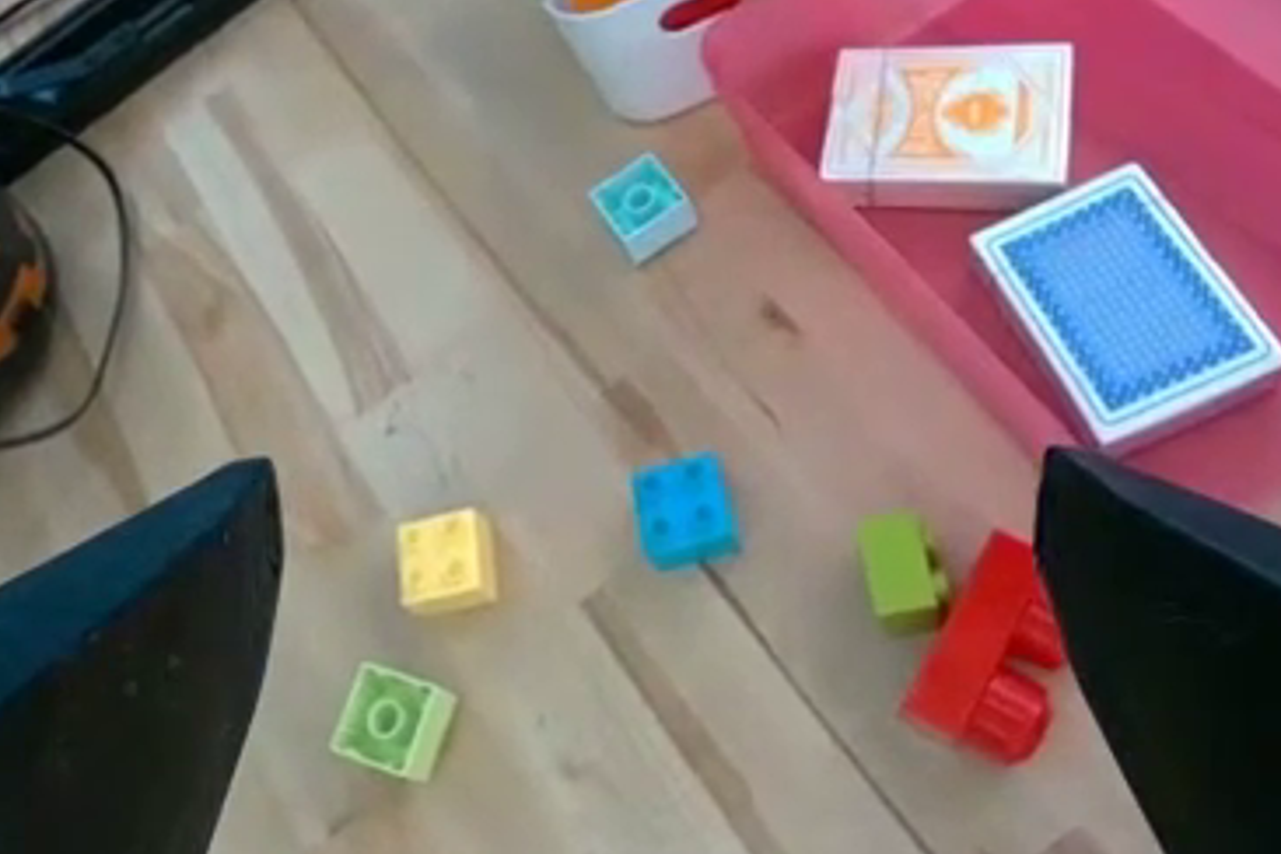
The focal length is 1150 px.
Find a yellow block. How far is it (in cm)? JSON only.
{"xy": [449, 561], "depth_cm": 42.4}
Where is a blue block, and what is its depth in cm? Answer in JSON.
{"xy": [687, 509], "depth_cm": 40.5}
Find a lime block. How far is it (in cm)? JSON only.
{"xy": [393, 722], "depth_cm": 40.9}
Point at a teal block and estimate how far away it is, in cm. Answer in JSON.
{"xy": [645, 211], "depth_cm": 47.0}
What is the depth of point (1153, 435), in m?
0.37
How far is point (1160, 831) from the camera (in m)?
0.09
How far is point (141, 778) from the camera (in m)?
0.08
